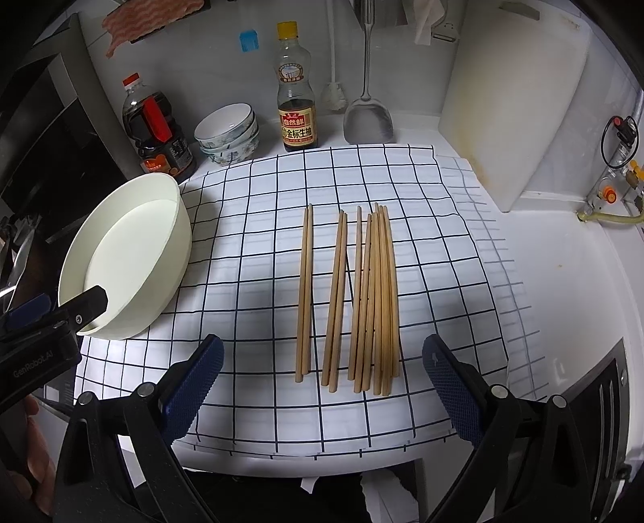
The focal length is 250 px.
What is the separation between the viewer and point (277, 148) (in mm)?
448

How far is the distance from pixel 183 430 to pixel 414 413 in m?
0.232

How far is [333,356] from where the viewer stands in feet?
0.851

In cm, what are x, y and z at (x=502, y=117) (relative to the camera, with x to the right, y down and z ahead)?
(29.4, -25.8, 26.5)

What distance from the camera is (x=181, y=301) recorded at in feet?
0.985

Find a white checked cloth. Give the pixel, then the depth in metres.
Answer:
(258, 250), 0.334 metres

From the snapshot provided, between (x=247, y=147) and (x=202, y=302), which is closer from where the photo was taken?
(x=202, y=302)

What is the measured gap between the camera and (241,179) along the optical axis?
39.1cm

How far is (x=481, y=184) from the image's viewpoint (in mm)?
381

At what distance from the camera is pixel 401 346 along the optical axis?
0.859ft

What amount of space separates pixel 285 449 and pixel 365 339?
0.494 feet

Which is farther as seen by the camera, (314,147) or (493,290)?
(314,147)

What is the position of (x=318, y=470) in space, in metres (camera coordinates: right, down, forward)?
(-0.005, 0.205, 0.201)

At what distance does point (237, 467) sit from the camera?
202mm

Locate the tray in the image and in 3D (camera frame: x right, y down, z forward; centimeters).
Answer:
[129, 250], at (-32.8, -4.2, 32.4)

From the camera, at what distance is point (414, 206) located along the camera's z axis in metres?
0.353

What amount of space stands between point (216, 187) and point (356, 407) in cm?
40.1

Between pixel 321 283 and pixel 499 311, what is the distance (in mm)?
242

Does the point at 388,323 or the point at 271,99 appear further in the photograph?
the point at 271,99
